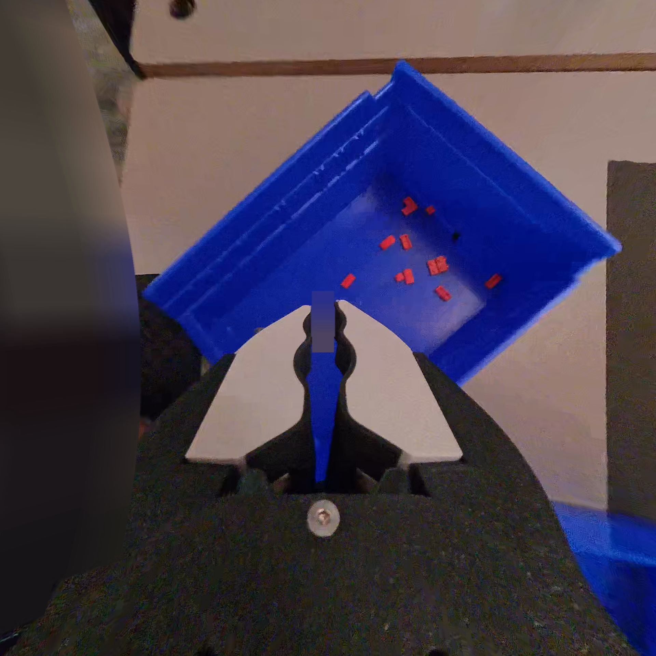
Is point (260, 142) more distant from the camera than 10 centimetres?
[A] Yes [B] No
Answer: [A] Yes
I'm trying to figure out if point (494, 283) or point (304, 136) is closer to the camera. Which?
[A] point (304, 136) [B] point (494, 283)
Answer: [B] point (494, 283)
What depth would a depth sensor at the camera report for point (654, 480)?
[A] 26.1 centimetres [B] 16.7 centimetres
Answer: [A] 26.1 centimetres
